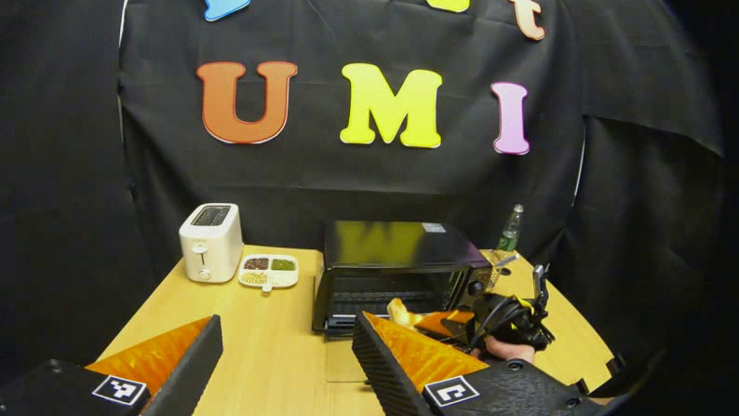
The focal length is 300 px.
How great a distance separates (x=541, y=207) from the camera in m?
1.068

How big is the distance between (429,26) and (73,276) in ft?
4.587

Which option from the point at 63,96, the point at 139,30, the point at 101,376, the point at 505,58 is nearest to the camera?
the point at 101,376

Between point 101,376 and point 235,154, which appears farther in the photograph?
point 235,154

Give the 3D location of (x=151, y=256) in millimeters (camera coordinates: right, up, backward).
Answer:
(-744, -209, -818)

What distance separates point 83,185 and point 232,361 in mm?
646

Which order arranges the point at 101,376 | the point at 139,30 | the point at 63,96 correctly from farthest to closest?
the point at 139,30, the point at 63,96, the point at 101,376

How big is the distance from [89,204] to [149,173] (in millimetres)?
241

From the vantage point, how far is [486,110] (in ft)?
3.066

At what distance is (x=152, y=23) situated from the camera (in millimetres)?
545

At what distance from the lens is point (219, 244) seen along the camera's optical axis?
0.581m

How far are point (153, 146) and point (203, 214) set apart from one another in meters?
0.339

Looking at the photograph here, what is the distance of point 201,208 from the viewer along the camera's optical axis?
2.274ft

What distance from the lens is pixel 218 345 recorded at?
120 millimetres

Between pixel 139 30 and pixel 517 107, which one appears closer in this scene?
pixel 139 30

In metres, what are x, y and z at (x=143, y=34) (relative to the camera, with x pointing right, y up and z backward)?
(-0.640, 0.604, -0.550)

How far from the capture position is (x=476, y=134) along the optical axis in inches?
37.73

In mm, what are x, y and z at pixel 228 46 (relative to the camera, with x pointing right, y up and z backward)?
(-382, 537, -672)

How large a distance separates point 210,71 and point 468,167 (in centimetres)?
90.0

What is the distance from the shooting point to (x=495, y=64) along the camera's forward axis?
0.884 meters

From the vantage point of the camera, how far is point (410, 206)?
3.252 ft

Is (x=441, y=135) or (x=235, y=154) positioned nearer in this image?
(x=235, y=154)

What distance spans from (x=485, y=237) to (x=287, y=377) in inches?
35.78
